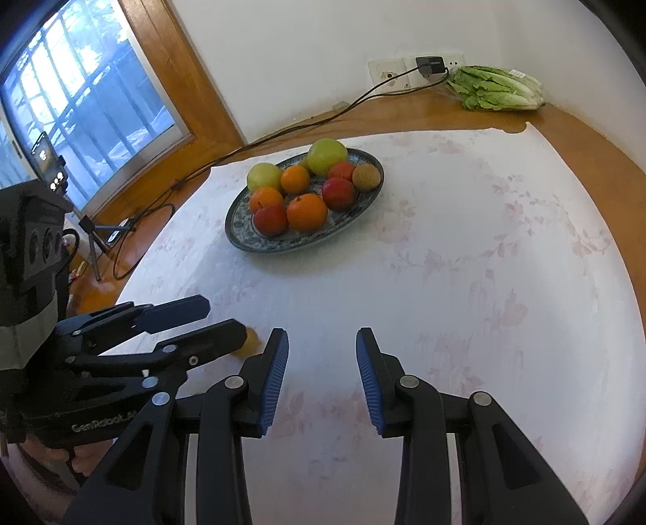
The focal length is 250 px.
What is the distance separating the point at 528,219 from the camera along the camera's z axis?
15.5 centimetres

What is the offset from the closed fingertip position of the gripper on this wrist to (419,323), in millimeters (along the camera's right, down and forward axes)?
(57, -4, 15)

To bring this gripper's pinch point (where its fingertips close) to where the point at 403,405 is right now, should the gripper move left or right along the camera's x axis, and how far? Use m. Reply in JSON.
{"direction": "right", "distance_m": 0.025}

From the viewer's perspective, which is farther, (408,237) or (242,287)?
(242,287)

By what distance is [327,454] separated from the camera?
11.2 cm

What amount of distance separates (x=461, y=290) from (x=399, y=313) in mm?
45

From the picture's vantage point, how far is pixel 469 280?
14.8 cm

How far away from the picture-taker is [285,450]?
0.119 metres

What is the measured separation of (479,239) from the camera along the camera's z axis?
0.536 feet

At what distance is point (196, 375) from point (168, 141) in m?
0.648

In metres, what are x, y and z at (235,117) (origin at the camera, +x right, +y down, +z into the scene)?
(-0.199, -0.341, 0.456)

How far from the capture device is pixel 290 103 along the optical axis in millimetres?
461

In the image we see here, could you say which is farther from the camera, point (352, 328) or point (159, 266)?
point (159, 266)

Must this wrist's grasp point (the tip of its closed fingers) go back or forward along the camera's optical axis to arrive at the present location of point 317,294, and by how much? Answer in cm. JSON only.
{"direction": "forward", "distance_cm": 5.3}

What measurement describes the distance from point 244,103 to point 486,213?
51.7 cm

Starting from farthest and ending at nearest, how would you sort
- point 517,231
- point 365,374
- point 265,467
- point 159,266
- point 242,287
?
point 159,266 → point 242,287 → point 517,231 → point 265,467 → point 365,374

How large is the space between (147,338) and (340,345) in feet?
0.693

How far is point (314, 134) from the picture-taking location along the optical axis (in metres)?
0.414

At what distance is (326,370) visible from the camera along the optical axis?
0.145m

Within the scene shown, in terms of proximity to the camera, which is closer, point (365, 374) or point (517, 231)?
point (365, 374)

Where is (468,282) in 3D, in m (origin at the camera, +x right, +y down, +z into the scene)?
(0.096, 0.009, 0.147)

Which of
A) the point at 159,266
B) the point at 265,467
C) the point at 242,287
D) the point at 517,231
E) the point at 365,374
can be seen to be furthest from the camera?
the point at 159,266

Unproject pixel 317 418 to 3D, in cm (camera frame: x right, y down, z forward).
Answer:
(-0.5, 8.6, 12.7)

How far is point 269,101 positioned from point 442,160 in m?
0.413

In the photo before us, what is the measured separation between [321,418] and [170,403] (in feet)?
0.302

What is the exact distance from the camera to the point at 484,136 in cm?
24.5

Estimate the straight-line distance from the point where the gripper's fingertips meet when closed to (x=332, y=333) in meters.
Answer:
0.030
